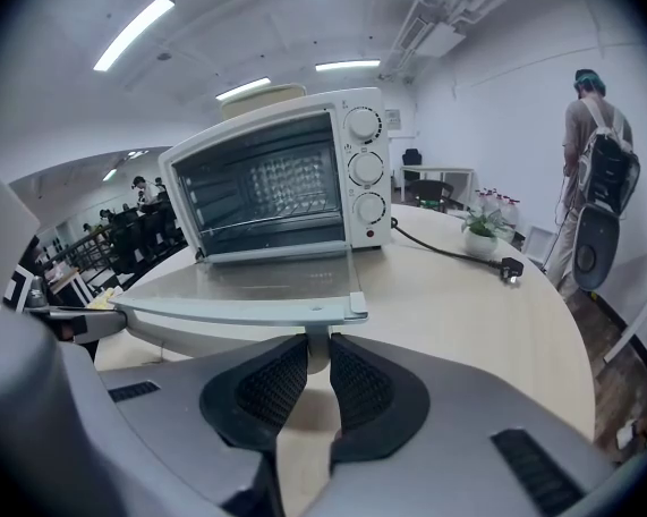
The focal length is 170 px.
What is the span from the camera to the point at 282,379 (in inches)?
3.19

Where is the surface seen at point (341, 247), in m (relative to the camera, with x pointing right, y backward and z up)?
(0.033, -0.306, 0.019)

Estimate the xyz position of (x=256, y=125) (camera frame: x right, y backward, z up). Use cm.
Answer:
(-10.2, -20.8, 20.1)

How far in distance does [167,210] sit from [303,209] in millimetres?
2688

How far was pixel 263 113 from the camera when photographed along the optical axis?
19.6 cm

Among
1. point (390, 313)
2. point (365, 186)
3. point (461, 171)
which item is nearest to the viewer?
point (390, 313)

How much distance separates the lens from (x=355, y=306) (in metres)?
0.103

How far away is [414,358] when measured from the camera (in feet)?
0.233

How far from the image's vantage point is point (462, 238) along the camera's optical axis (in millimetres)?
303

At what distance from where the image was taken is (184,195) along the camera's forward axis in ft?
0.919

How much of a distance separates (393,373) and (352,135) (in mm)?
264

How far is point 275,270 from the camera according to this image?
0.320 metres

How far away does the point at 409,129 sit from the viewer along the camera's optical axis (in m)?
3.300

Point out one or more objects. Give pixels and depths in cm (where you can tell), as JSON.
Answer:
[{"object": "bar", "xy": [236, 312], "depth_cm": 10.9}, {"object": "person", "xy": [577, 128]}]

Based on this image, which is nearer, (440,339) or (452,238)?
(440,339)

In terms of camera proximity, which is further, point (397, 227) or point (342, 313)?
point (397, 227)

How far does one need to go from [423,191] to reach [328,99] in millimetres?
2002

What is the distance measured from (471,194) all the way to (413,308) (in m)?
3.166
